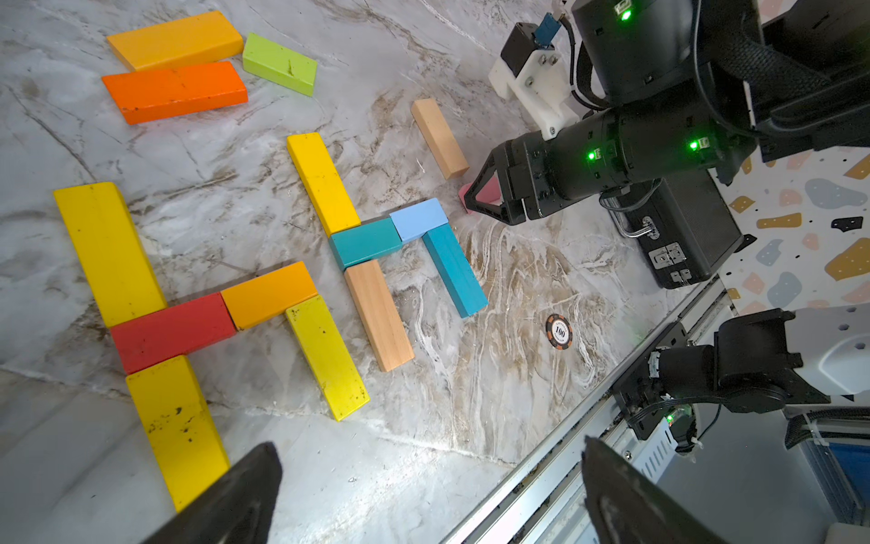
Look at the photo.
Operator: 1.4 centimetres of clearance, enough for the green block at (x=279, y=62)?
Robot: No
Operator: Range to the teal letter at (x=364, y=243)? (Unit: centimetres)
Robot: 27.3
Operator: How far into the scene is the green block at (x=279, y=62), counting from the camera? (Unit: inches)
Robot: 11.2
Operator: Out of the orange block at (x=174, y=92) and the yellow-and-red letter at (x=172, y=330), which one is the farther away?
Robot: orange block
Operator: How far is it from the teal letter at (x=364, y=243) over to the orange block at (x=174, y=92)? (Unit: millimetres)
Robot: 180
